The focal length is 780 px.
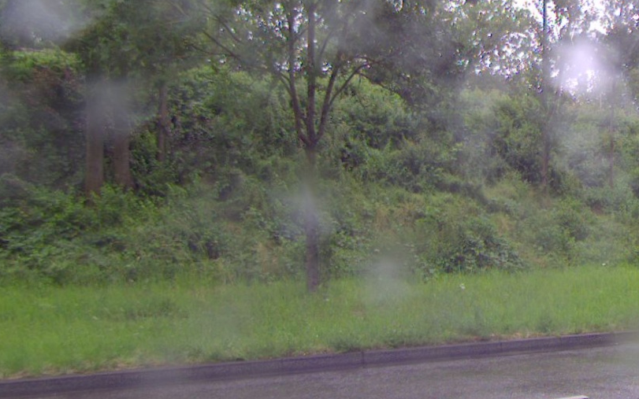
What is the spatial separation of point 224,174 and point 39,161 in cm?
392

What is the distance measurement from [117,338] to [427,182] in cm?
1277

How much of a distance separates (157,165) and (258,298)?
747 centimetres

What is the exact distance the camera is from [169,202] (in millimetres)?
18004

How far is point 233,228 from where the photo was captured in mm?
18576

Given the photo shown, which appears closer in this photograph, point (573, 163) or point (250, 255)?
point (250, 255)

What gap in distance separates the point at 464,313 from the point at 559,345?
1.44 metres

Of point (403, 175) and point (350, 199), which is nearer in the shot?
point (350, 199)

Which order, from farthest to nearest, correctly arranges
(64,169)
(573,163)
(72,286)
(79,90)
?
(573,163) > (64,169) > (79,90) > (72,286)

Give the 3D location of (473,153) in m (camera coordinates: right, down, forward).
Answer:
(4.73, -1.35, 23.37)

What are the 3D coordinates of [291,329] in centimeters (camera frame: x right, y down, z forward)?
(-33, 161, 1022)

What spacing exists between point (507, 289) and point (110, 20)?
7820 mm

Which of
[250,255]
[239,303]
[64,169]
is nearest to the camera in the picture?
[239,303]

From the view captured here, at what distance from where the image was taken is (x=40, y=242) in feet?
51.6

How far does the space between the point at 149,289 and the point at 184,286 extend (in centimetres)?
56

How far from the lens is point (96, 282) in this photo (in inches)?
573

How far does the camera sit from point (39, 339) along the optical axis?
939 cm

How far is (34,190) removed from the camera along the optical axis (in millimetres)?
17428

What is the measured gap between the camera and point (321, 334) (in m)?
10.1

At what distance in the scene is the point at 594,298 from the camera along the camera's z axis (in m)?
12.1

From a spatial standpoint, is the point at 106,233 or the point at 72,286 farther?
the point at 106,233

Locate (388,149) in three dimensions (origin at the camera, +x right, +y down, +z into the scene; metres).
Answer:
(2.00, -1.36, 22.09)

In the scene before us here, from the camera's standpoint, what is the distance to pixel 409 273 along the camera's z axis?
1619 cm
